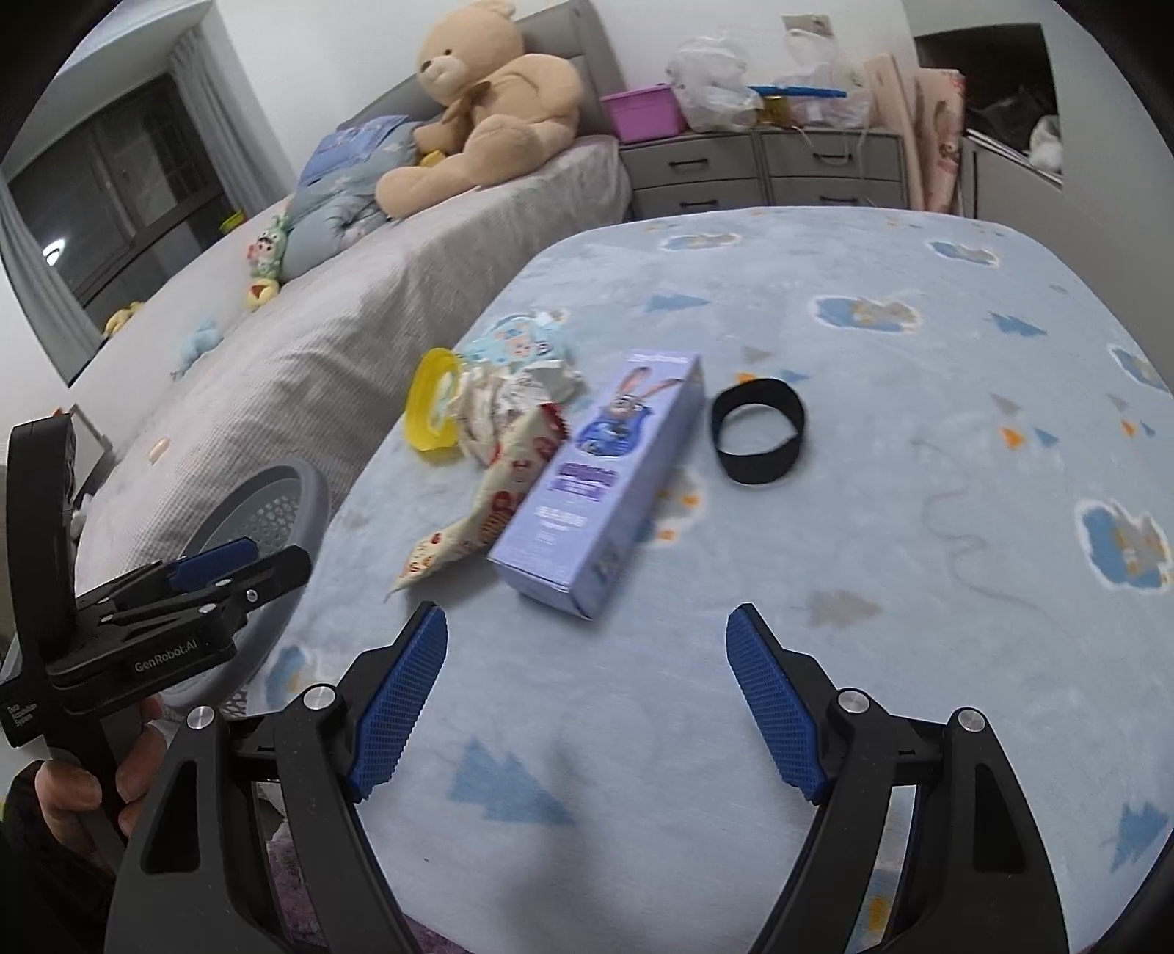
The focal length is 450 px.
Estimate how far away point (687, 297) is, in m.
0.345
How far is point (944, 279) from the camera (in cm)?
26.8
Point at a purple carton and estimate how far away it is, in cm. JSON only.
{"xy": [608, 470], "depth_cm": 19.9}
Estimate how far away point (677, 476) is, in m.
0.226
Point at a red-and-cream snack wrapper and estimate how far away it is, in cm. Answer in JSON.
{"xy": [499, 500], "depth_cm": 20.7}
